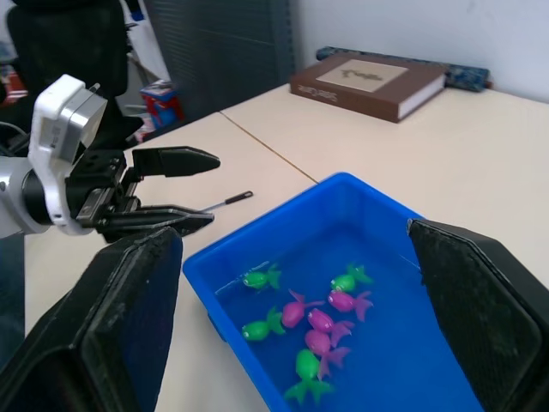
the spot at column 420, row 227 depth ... 9 centimeters.
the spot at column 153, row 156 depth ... 29 centimeters.
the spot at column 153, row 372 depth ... 7 centimeters.
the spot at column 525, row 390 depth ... 6 centimeters.
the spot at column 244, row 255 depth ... 32 centimeters.
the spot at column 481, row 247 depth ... 7 centimeters.
